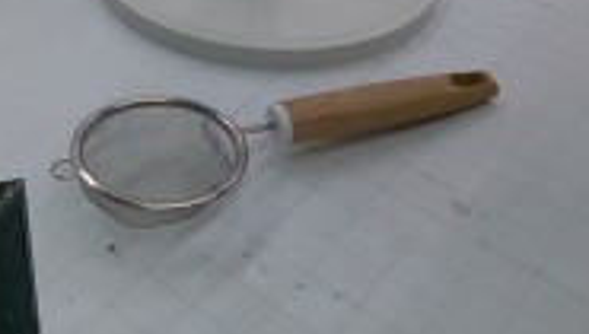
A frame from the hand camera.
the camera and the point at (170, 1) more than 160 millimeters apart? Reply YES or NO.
YES.
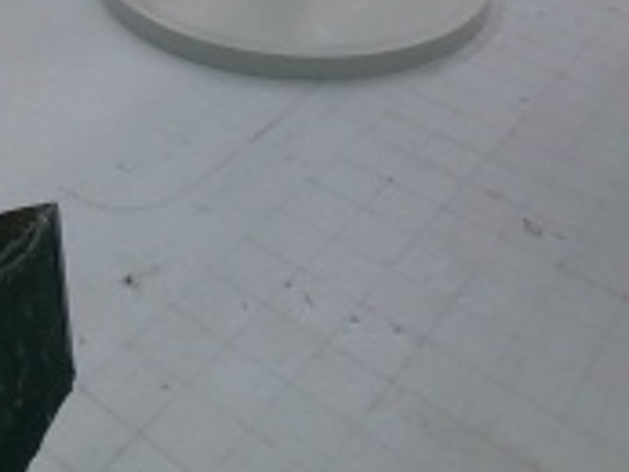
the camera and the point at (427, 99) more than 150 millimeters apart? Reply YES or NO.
YES.
